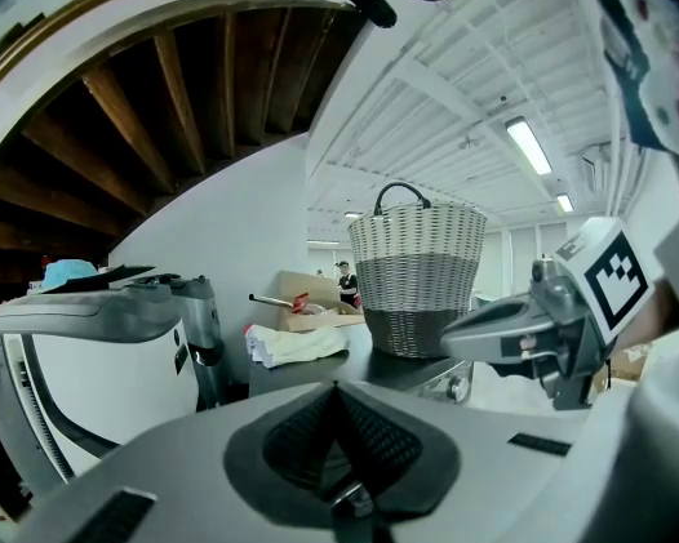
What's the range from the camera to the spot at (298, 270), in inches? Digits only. 71.2
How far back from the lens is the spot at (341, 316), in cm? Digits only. 111.3
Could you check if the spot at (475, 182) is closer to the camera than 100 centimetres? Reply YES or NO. NO.
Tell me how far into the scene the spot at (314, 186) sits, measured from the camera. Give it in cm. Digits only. 310.4
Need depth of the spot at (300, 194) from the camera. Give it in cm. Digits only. 180.0
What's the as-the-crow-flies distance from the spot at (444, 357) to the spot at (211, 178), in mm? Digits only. 1944
